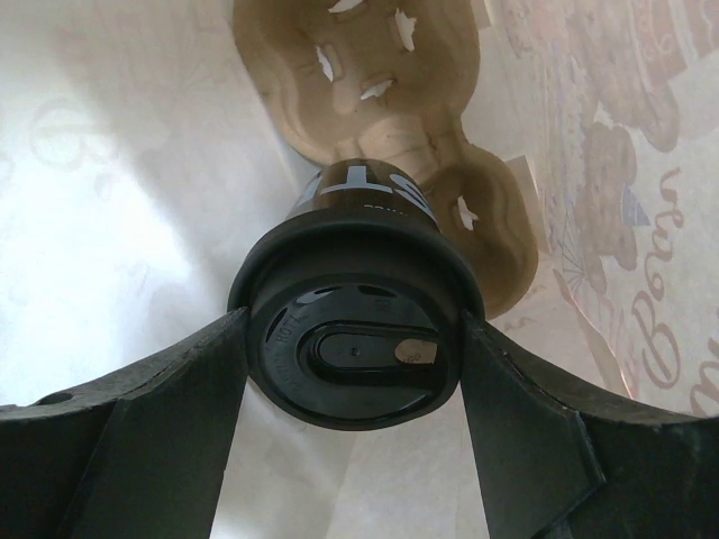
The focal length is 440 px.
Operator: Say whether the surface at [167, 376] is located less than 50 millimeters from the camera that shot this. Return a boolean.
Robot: false
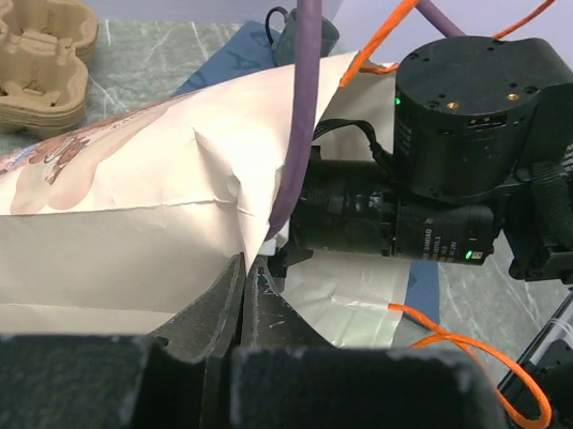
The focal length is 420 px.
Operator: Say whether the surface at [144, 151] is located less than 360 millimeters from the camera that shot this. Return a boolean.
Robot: true
